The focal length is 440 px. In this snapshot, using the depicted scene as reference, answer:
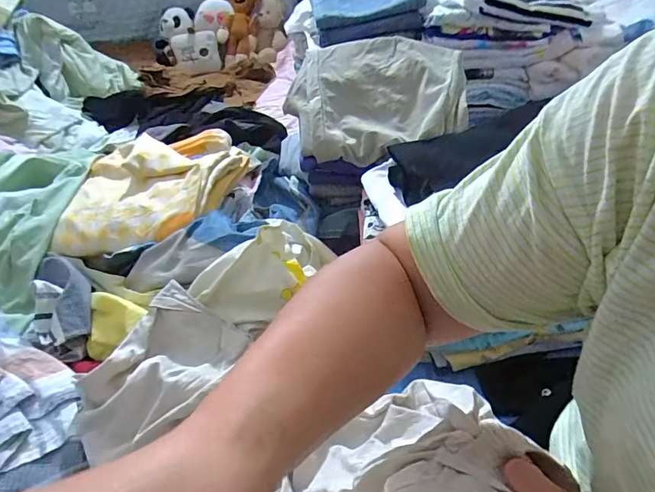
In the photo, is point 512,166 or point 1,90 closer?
point 512,166

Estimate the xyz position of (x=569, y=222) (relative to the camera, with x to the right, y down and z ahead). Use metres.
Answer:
(0.117, -0.012, 0.217)

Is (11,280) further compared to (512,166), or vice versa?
(11,280)

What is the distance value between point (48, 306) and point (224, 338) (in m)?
0.262

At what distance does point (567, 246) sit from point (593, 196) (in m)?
0.027

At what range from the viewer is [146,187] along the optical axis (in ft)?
2.207

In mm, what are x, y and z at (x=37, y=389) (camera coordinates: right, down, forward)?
(-346, 170, 515)

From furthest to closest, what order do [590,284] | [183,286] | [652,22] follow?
[652,22], [183,286], [590,284]

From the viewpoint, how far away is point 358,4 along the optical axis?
1.031 metres

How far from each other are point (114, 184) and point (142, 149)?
0.249ft

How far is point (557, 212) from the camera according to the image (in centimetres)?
21.9

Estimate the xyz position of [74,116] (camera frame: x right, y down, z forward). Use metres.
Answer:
(-0.713, -0.366, 1.204)

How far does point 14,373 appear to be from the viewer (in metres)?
0.526

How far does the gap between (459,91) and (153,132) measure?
0.742 m

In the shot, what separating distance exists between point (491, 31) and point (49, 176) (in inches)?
40.59

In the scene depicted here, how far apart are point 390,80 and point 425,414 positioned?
515mm

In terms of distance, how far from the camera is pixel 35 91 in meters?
1.230

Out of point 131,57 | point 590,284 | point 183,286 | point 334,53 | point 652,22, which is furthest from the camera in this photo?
point 131,57

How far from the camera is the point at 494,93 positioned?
1075 mm

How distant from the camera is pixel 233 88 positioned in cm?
142.9

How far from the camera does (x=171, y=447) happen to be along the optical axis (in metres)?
0.143

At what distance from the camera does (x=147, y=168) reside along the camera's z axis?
2.246ft

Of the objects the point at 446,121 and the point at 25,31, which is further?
the point at 25,31
